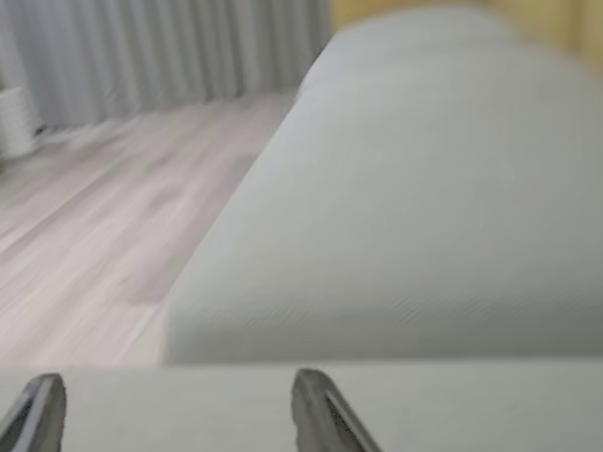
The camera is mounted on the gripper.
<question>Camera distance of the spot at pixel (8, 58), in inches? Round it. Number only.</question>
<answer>138</answer>
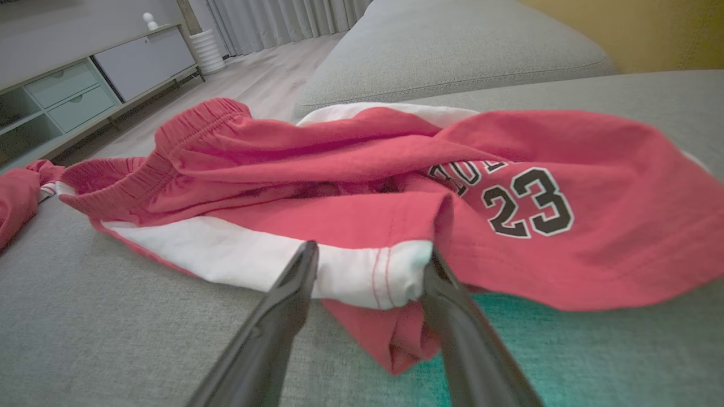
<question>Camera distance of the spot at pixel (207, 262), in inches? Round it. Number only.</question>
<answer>6</answer>
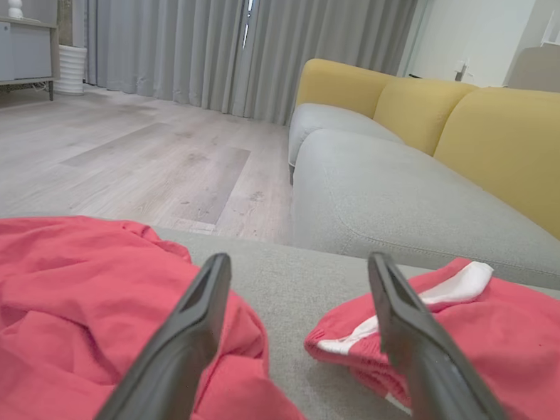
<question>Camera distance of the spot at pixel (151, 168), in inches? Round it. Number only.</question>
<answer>66</answer>
